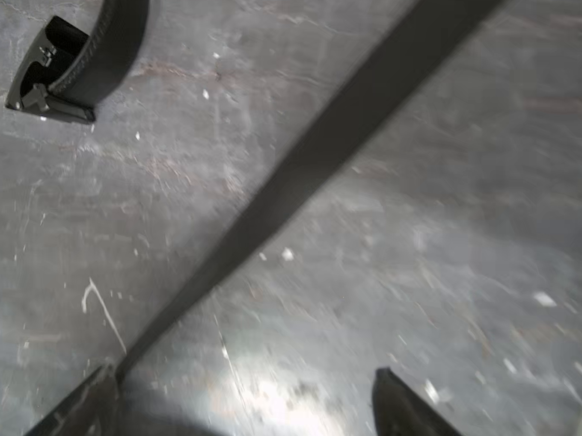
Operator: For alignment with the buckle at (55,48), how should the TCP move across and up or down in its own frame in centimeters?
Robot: 12.1 cm to the left and 9.6 cm up
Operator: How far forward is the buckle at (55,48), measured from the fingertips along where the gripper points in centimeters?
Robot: 13.7 cm
